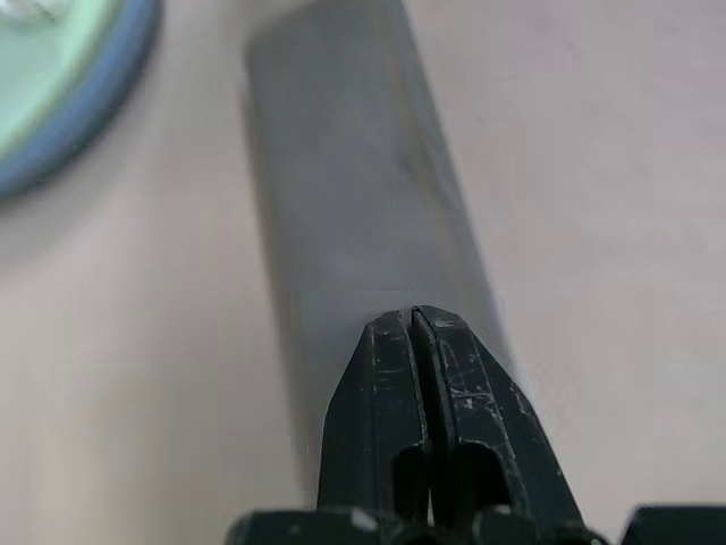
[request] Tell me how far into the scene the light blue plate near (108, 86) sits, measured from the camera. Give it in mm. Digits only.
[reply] 194
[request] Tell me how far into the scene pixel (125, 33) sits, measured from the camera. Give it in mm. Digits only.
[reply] 189
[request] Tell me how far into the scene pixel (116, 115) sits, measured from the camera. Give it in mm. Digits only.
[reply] 191
